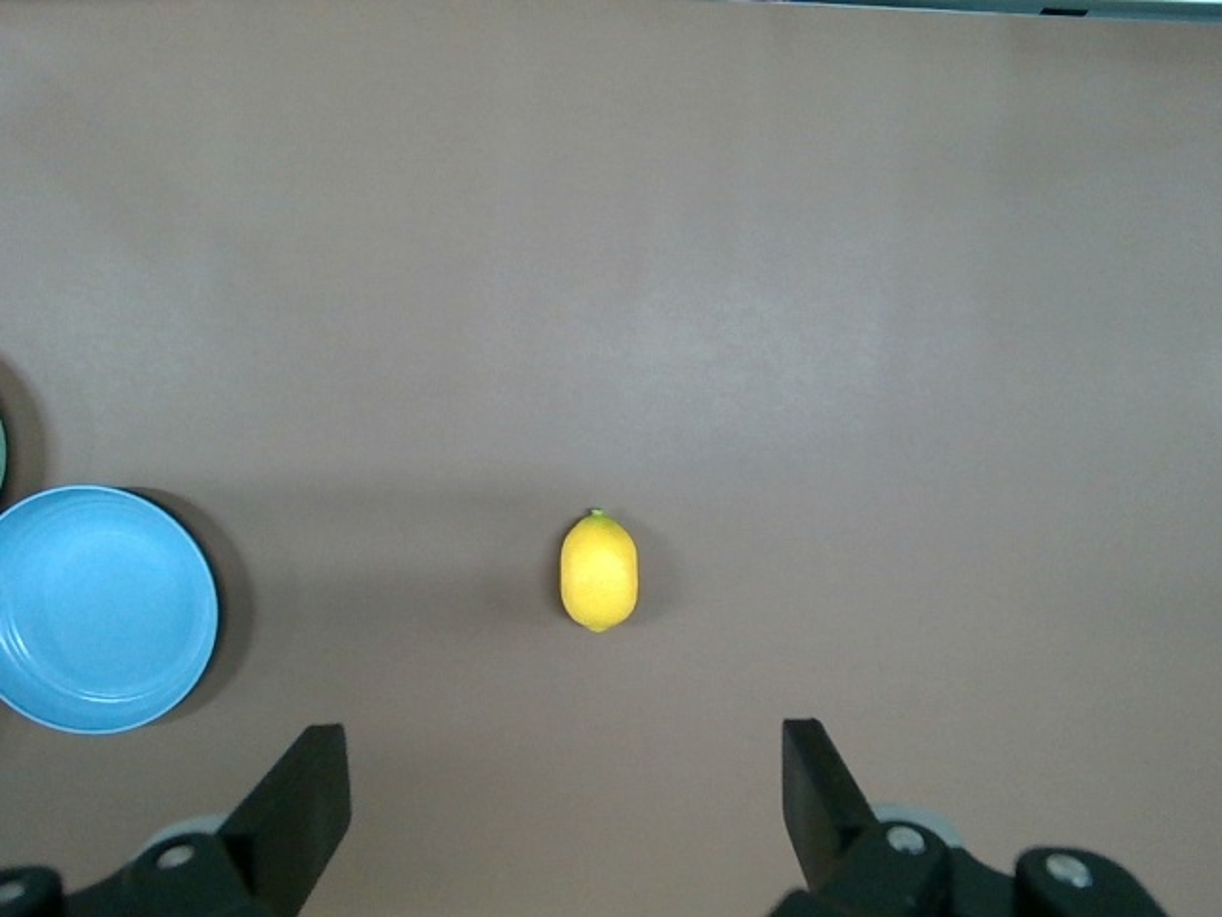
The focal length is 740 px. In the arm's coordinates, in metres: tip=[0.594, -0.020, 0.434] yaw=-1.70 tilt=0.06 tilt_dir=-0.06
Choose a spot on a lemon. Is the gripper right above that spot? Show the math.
Lemon: pixel (600, 549)
Where the gripper would land: (599, 506)
Error right in the picture ≈ 0.000 m
Error up in the picture ≈ -0.026 m
Picture right, in the arm's axes = (cos(yaw), sin(yaw)) = (cos(-1.70), sin(-1.70)) = (-0.129, -0.992)
Picture up, in the arm's axes = (-sin(yaw), cos(yaw)) = (0.992, -0.129)
Move = error right × picture right + error up × picture up = 0.000 × (-0.129, -0.992) + (-0.026) × (0.992, -0.129) = (-0.026, 0.003) m
Goal = tip + move = (0.594, -0.020) + (-0.026, 0.003) = (0.568, -0.017) m
Distance to move = √((-0.026)² + 0.003²) = 0.026 m
Lined up (within 0.02 m)? 0.026 ≥ 0.02, so no
